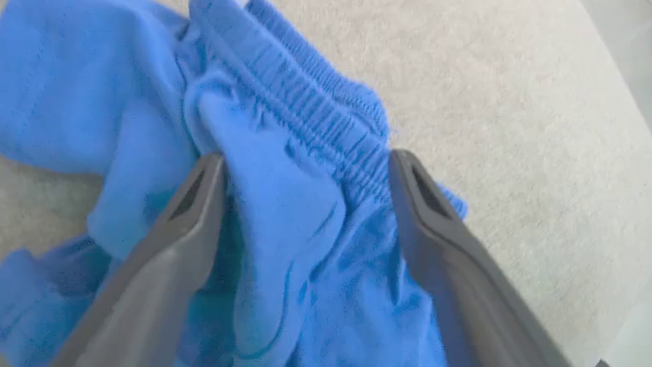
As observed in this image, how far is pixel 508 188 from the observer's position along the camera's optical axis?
1.003ft

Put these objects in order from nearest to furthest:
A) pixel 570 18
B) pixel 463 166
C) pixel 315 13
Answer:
1. pixel 315 13
2. pixel 463 166
3. pixel 570 18

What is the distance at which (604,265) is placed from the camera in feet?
1.16

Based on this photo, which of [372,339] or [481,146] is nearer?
[372,339]

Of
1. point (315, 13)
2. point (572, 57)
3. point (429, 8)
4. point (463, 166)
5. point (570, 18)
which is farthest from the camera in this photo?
point (570, 18)

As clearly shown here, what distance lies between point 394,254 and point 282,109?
69 millimetres

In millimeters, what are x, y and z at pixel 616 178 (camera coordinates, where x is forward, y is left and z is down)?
(405, -273, -5)

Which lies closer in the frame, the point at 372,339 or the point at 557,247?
the point at 372,339

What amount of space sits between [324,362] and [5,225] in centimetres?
11.9

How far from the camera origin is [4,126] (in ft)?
0.38

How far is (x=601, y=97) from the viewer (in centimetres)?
44.8

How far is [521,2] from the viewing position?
416 millimetres

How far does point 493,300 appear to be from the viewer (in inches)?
2.82

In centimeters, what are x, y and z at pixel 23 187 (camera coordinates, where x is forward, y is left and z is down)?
(13.9, 10.9, 0.2)

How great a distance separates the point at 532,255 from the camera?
30.2 centimetres

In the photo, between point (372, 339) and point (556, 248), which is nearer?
point (372, 339)

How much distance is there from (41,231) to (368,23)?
223mm

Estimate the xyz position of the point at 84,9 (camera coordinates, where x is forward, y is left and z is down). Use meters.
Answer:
(0.120, 0.078, -0.056)

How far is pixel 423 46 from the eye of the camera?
0.29 meters

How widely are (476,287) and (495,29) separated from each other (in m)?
0.35

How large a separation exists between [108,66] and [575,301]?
341 millimetres

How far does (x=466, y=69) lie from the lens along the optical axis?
317mm

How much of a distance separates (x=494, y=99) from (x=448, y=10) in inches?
3.22
